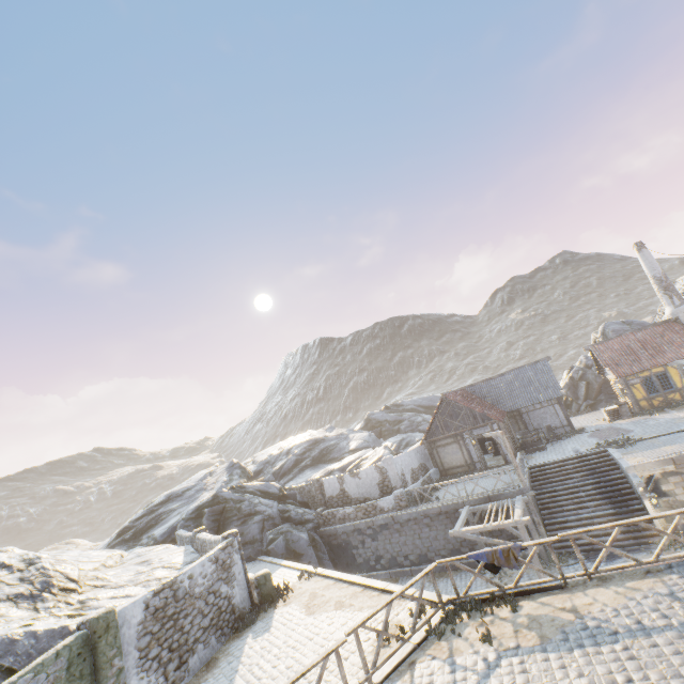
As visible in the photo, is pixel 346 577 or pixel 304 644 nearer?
pixel 304 644

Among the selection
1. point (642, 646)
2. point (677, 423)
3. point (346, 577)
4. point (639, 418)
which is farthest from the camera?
point (639, 418)

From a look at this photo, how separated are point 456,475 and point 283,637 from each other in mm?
17215

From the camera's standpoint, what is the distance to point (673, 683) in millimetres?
5781

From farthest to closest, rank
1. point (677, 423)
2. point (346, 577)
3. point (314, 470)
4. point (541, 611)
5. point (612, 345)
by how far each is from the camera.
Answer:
point (314, 470) > point (612, 345) > point (677, 423) > point (346, 577) > point (541, 611)

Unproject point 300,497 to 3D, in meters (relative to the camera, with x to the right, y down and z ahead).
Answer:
(-3.26, 12.31, 27.08)

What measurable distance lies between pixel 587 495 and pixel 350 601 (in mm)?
14242

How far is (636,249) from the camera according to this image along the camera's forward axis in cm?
2731

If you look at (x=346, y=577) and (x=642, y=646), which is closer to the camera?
(x=642, y=646)

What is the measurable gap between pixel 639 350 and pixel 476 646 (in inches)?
1060

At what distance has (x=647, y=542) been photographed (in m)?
15.4

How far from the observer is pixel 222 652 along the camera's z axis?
11828 millimetres

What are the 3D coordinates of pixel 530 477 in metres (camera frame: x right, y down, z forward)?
(11.55, 8.28, 20.94)

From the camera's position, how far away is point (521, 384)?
29.0m

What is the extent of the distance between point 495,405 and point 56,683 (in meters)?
28.9

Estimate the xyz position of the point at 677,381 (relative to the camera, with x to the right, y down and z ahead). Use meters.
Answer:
(23.65, 2.75, 24.14)

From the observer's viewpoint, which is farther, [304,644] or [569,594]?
[304,644]

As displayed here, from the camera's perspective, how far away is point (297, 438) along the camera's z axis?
134 feet

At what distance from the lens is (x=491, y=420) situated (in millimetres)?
24312

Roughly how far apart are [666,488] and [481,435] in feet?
34.1

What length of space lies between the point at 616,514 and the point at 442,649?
46.0 ft

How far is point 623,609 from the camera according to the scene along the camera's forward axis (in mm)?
7711

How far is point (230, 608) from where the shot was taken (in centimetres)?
1323
